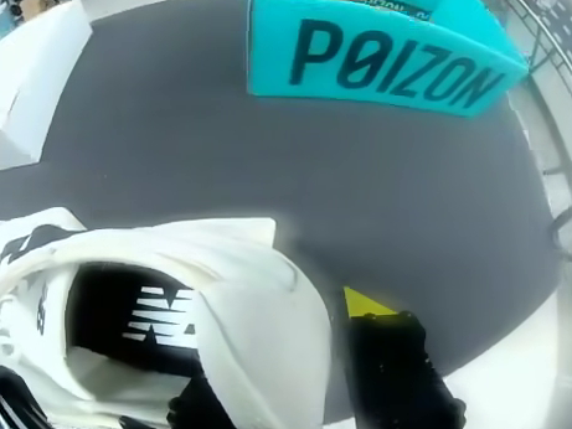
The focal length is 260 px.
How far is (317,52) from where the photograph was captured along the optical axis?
244 millimetres

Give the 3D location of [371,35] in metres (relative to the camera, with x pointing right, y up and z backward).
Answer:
(0.084, 0.185, -0.214)

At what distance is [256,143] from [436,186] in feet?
0.81

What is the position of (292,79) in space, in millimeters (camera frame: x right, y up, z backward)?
(4, 162, -288)

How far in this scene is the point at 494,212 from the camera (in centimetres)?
32.3

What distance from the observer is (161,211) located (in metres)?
0.27

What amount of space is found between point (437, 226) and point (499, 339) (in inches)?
9.06

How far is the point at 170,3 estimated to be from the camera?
35.3cm

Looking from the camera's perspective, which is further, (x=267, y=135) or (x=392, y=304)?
(x=267, y=135)

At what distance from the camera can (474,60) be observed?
0.22m

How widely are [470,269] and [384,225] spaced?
0.512 feet

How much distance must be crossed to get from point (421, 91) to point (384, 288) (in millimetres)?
272

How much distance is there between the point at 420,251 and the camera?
0.29 meters

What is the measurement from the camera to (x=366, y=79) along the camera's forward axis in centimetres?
28.7

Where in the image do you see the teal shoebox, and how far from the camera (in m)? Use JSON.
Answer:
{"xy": [379, 66], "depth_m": 0.261}

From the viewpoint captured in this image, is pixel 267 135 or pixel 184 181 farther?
pixel 267 135

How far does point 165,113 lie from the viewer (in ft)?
0.98
